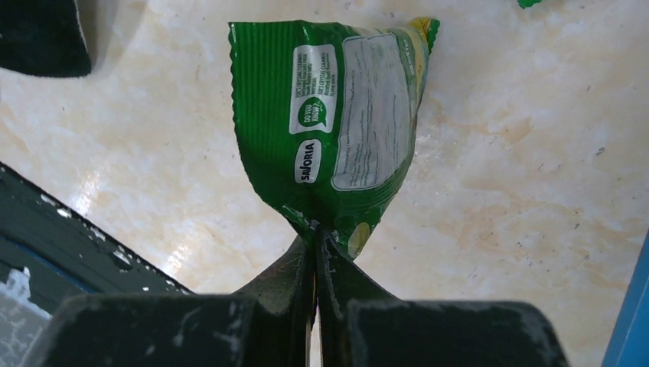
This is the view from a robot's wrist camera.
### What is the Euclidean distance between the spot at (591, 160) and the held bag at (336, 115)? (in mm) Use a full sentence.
The distance from the spot at (591, 160) to the held bag at (336, 115) is 211 mm.

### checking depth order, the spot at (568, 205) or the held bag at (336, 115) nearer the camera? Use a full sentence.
Between the held bag at (336, 115) and the spot at (568, 205), the nearer to the camera turns out to be the held bag at (336, 115).

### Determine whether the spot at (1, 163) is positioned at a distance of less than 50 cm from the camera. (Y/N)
Y

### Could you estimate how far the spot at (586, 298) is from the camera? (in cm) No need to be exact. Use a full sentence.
The camera is separated from the spot at (586, 298) by 26 cm.

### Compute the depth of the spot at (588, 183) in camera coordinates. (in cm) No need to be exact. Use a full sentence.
In camera coordinates, the spot at (588, 183) has a depth of 23 cm.

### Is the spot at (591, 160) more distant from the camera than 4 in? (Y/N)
Y

